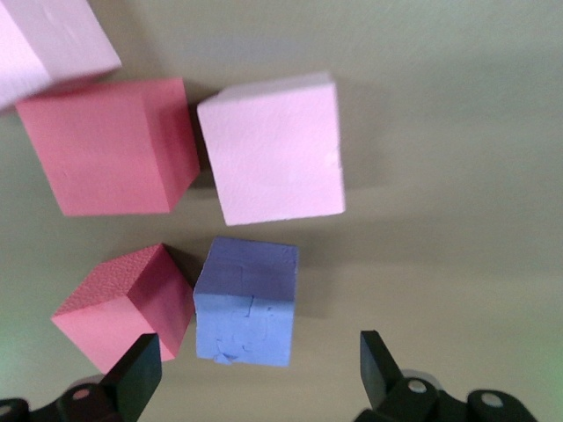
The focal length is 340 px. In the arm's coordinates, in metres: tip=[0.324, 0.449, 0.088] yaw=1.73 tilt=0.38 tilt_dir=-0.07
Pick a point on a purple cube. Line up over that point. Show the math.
Purple cube: at (244, 301)
Spot straight below the gripper: (278, 235)
Error right in the picture ~ -0.015 m
Error up in the picture ~ -0.011 m
Picture right, in the arm's axes = (cos(yaw), sin(yaw)) = (cos(1.73), sin(1.73)) = (-0.159, 0.987)
Picture up, in the arm's axes = (-sin(yaw), cos(yaw)) = (-0.987, -0.159)
Move = error right * picture right + error up * picture up = -0.015 * (-0.159, 0.987) + (-0.011) * (-0.987, -0.159) = (0.013, -0.013) m
New position = tip + move = (0.324, 0.449) + (0.013, -0.013) = (0.337, 0.436) m
Distance to move = sqrt(0.013**2 + (-0.013)**2) = 0.018 m
Already lined up (within 0.02 m)? 0.018 < 0.02, so yes
